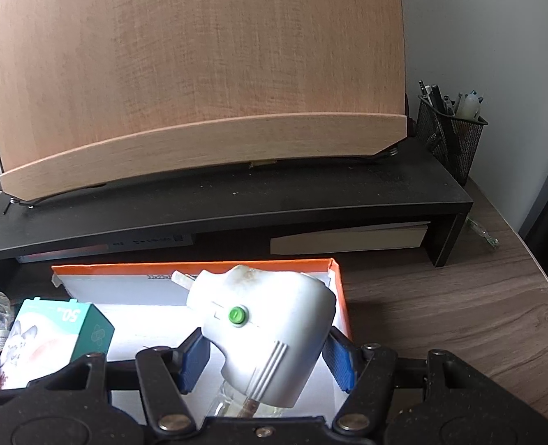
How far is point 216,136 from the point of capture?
0.23 metres

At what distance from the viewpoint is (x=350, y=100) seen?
0.761 ft

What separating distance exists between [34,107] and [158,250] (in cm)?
19.0

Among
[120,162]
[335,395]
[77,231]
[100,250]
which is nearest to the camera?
[335,395]

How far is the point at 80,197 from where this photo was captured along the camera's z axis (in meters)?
0.23

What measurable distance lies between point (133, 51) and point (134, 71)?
1.8cm

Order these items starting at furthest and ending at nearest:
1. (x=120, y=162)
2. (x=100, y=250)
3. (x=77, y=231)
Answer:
(x=100, y=250), (x=120, y=162), (x=77, y=231)

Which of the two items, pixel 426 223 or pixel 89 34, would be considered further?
pixel 426 223

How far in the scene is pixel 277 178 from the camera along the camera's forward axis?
0.23 meters

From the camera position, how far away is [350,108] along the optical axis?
235mm

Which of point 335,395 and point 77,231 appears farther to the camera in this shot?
point 77,231

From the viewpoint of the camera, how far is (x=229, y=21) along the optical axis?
198 millimetres

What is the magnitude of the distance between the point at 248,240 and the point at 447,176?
0.613 ft

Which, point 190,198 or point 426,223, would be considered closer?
point 190,198

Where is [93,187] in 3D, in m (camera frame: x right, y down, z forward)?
(-0.160, -0.035, 0.239)

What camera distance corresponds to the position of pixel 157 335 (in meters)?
0.21

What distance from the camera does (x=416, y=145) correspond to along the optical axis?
27.1 centimetres

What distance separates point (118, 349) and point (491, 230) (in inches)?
15.61

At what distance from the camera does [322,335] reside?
112 mm

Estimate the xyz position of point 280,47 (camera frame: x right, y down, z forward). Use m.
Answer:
(0.006, -0.137, 0.210)

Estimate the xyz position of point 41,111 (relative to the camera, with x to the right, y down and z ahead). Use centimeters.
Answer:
(-20.5, -10.8, 20.4)

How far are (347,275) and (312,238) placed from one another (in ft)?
0.15

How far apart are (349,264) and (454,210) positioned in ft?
0.34
